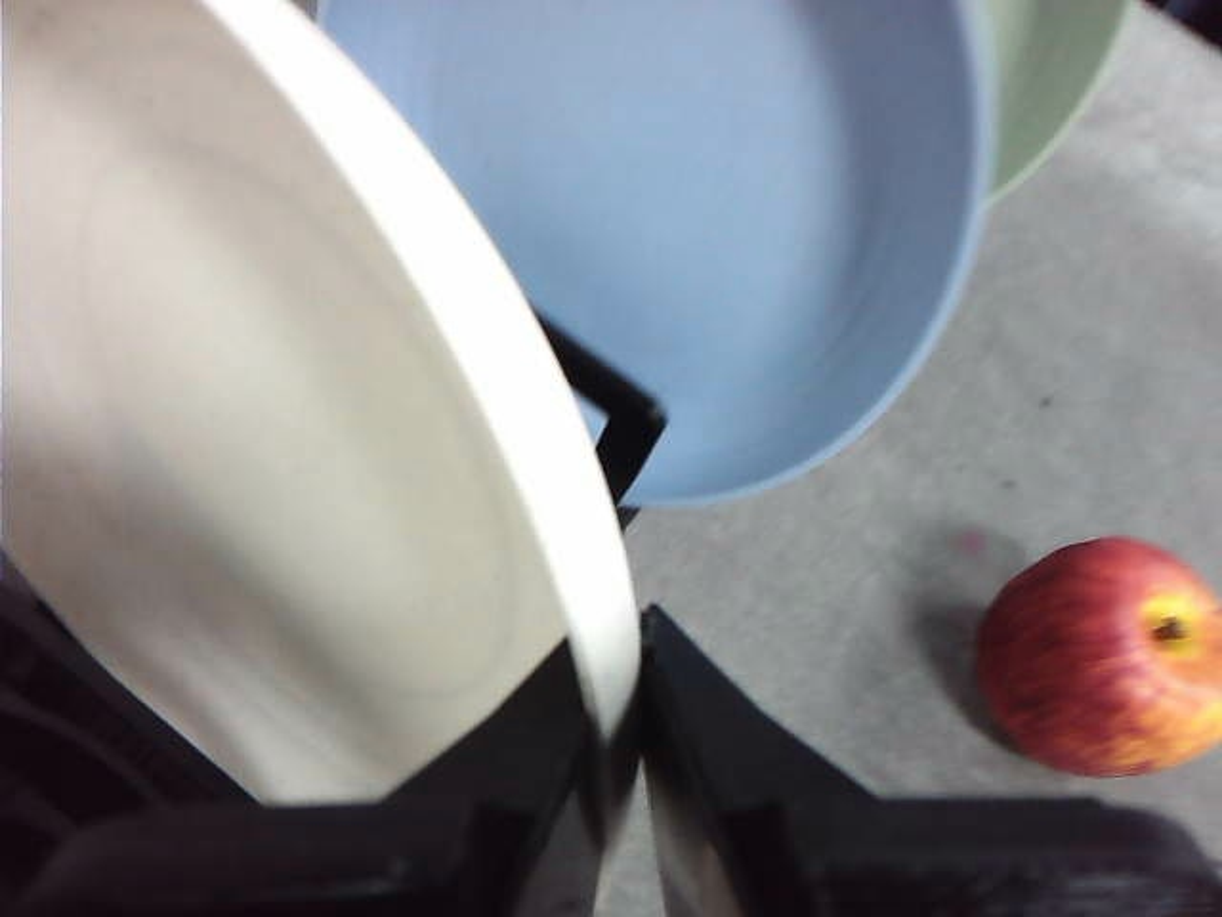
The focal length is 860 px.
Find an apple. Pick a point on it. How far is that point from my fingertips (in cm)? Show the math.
Where the fingertips would meet: at (624, 635), depth ≈ 13.3 cm
Apple: at (1100, 640), depth ≈ 25.6 cm
Ahead = object depth − fingertip depth = 25.6 − 13.3 = 12.3 cm
Right of the fingertips ≈ 14.0 cm
Down from the fingertips ≈ 2.6 cm
Total distance = √(ahead² + right² + down²) = √(12.3² + 14.0² + 2.6²) = 18.8 cm
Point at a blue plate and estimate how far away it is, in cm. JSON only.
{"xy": [736, 190], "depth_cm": 24.1}
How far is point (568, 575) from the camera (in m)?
0.091
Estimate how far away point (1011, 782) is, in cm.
29.6
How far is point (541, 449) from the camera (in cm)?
8.9
